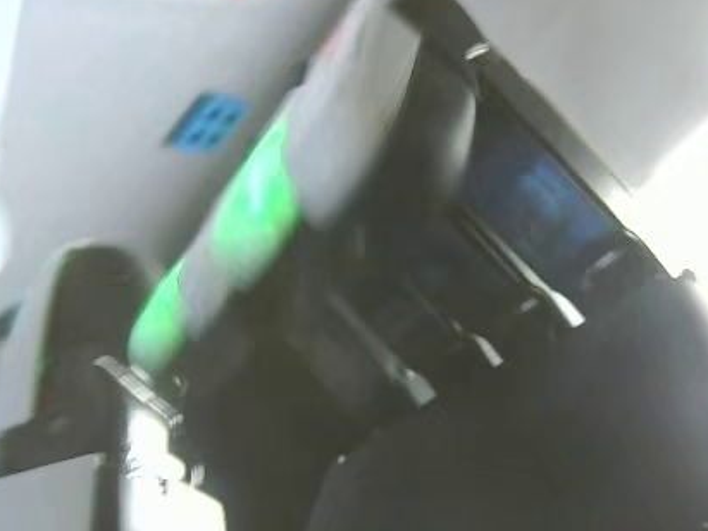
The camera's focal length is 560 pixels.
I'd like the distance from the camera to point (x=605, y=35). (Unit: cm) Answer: That's 39.0 centimeters.
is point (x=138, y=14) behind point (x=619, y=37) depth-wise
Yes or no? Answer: No.
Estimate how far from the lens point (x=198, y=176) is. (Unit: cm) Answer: 45.2 centimeters, roughly.
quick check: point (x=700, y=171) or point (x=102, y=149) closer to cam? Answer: Point (x=102, y=149) is the nearer one.
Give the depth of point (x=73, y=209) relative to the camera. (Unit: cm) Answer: Close to 36.6 centimeters.
